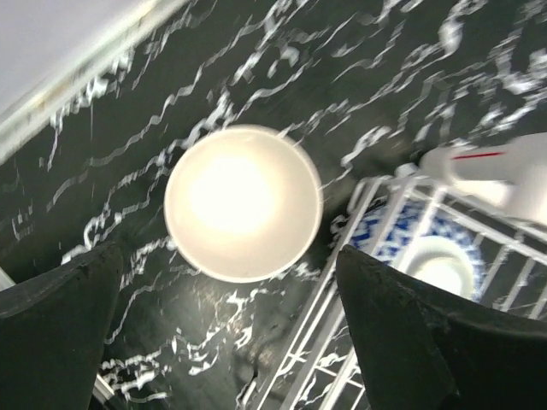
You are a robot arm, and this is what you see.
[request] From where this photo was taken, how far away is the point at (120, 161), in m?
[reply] Roughly 0.332 meters.
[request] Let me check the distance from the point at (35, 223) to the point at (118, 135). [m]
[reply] Roughly 0.116 meters.
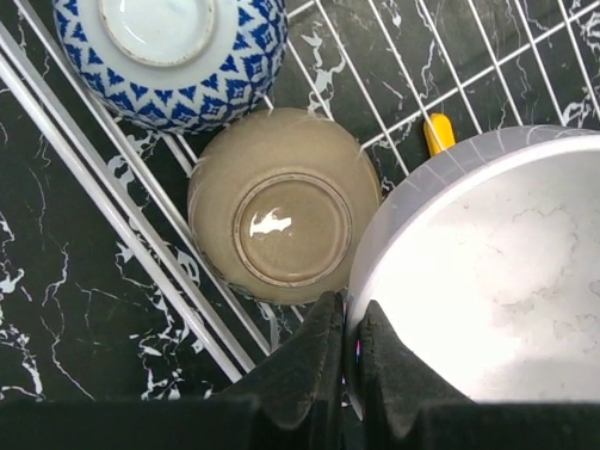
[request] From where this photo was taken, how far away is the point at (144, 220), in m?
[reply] Roughly 0.357 meters.
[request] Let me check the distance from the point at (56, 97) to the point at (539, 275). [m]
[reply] Roughly 0.298 meters.
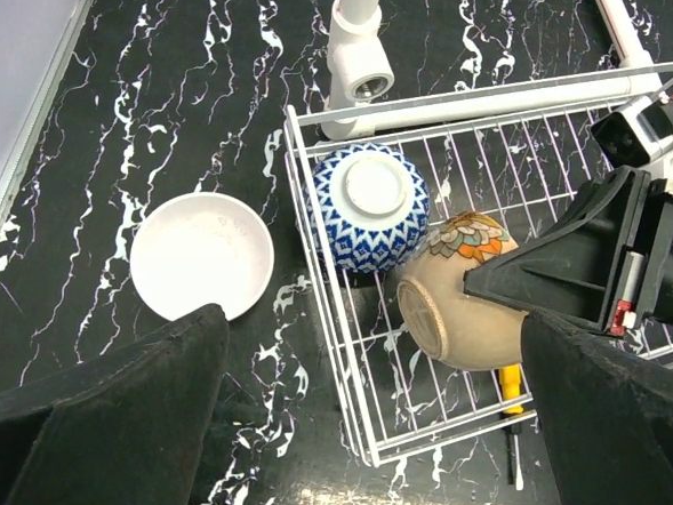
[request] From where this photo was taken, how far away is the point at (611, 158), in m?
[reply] Roughly 0.325 meters.
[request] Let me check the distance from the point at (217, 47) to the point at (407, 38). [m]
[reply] Roughly 0.202 meters.
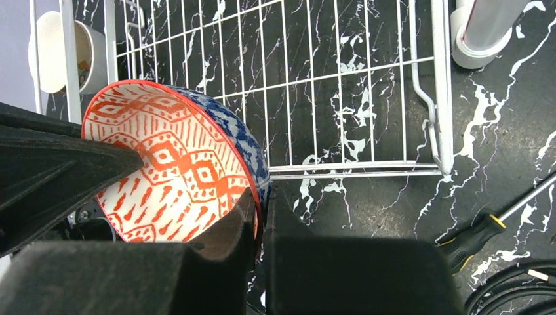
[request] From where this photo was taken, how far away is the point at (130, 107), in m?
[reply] Roughly 0.152 meters.
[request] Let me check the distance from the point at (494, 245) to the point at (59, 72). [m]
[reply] Roughly 0.614 meters.
